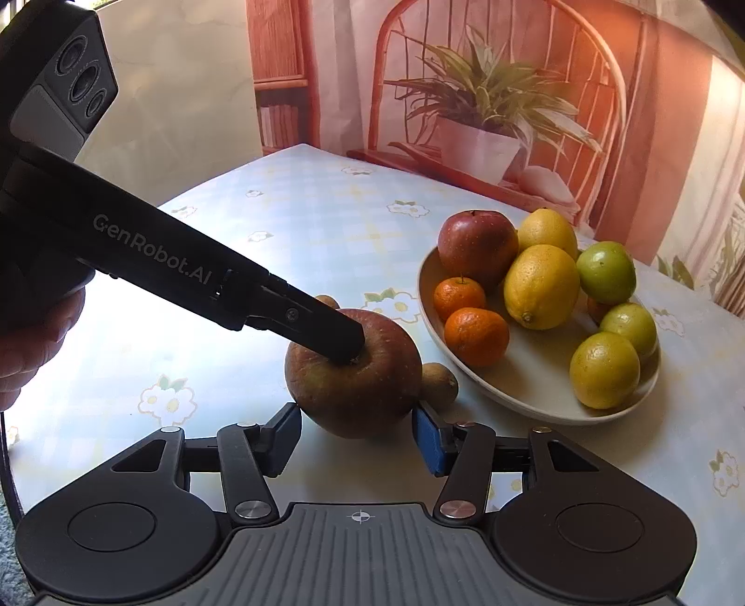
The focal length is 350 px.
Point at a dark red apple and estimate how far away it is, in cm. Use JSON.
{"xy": [361, 398], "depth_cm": 12.6}
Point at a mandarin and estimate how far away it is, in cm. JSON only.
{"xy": [477, 335], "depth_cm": 18.8}
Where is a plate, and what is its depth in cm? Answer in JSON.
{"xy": [531, 382], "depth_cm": 19.9}
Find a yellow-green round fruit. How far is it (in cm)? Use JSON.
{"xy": [604, 369], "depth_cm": 15.9}
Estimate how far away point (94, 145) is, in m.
0.689
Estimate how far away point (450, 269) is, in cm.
24.0
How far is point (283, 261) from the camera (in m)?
0.300
